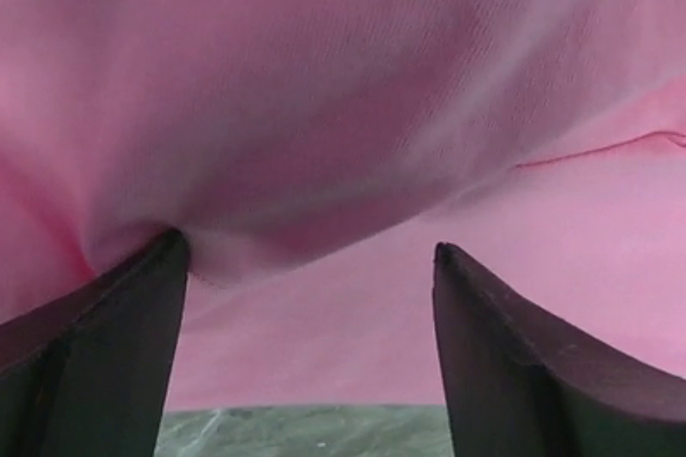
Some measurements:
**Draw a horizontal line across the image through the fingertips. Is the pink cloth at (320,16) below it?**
no

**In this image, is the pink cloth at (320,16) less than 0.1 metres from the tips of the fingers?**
yes

